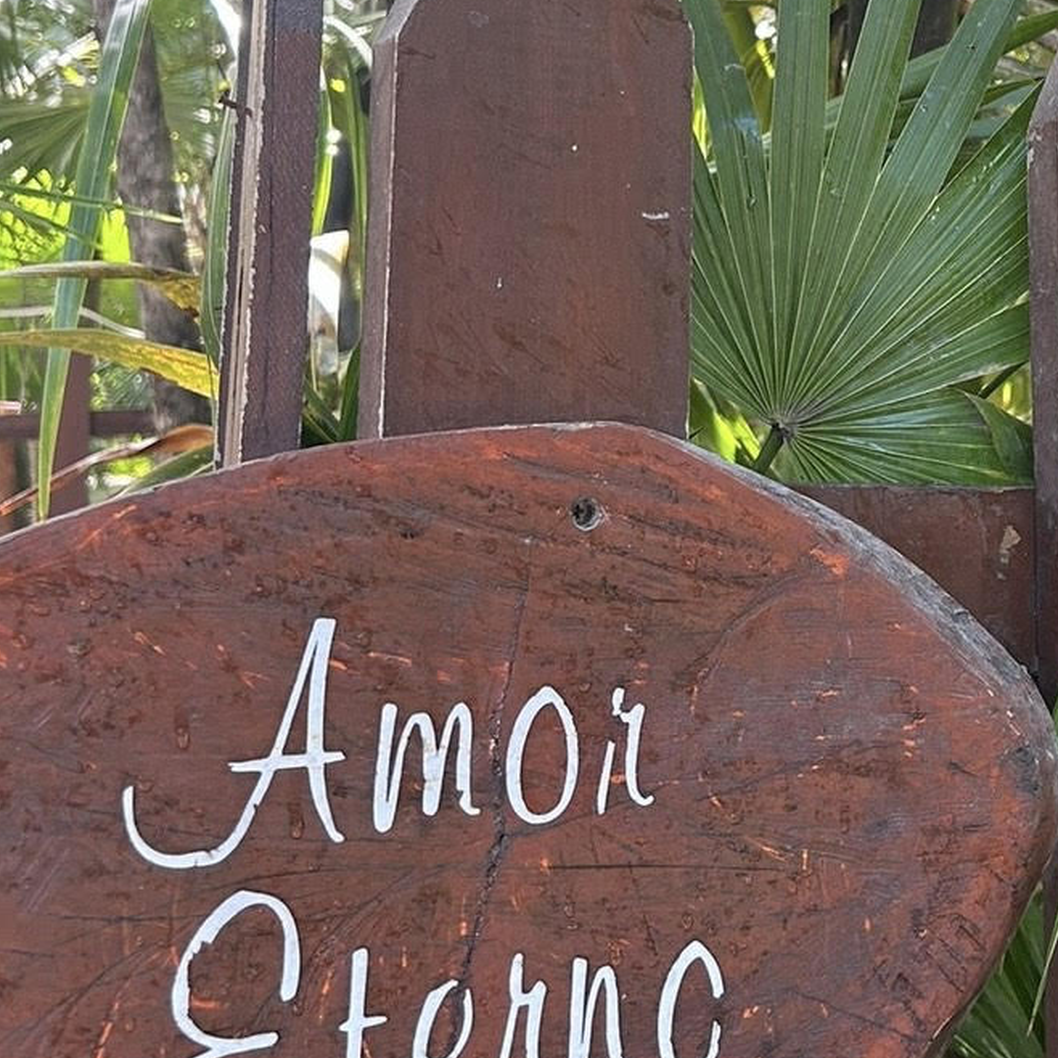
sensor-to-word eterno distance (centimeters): 91.8
